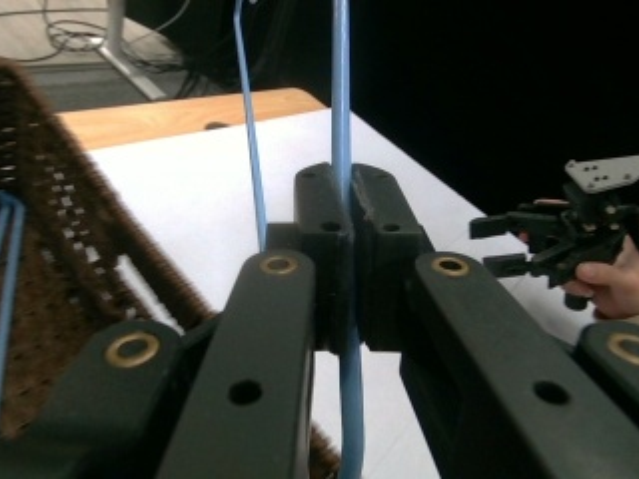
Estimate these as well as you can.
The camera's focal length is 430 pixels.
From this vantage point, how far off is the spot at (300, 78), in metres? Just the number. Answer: 1.563
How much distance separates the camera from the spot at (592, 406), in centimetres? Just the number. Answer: 5.0
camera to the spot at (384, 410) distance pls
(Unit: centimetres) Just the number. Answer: 34.3
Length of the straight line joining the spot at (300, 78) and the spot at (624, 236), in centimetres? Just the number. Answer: 133.8
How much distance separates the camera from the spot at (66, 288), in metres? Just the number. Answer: 0.308
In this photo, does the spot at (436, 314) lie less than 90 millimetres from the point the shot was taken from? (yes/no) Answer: yes
